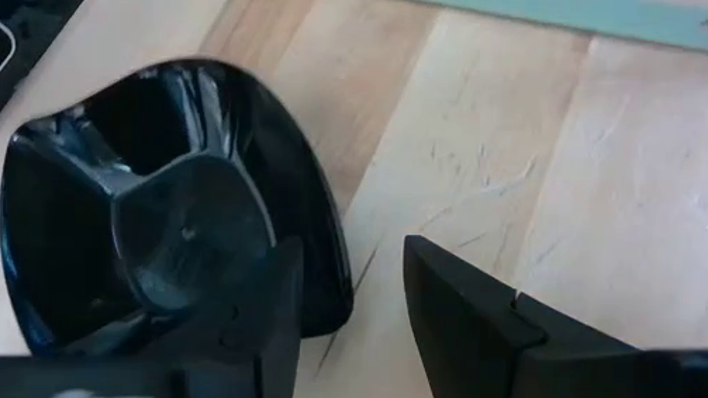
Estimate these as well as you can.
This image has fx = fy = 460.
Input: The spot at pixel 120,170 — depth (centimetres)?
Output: 12.5 centimetres
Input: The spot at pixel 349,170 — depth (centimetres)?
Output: 13.3 centimetres
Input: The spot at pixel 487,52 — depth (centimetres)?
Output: 14.2 centimetres
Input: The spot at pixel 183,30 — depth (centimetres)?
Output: 16.1 centimetres
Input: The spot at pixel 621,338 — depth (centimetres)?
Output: 11.0 centimetres
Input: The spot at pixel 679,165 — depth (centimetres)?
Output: 12.2 centimetres
